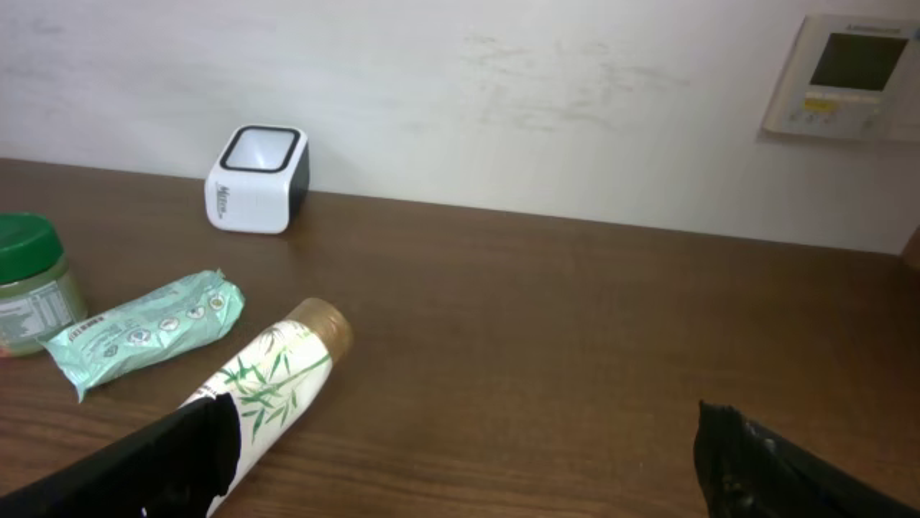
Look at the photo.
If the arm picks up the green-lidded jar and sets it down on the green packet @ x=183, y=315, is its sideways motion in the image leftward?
no
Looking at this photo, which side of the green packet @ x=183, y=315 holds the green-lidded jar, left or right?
left
